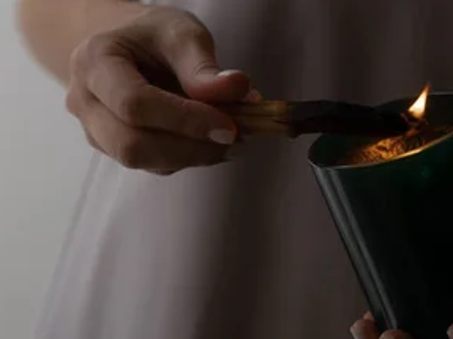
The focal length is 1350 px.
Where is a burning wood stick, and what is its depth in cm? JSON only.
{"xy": [314, 119], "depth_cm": 56.5}
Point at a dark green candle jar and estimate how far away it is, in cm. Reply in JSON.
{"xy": [426, 221], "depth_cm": 58.6}
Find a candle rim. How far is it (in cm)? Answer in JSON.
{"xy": [403, 155], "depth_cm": 57.0}
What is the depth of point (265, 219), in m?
0.784
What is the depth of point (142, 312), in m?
0.777
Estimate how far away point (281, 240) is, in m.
0.783
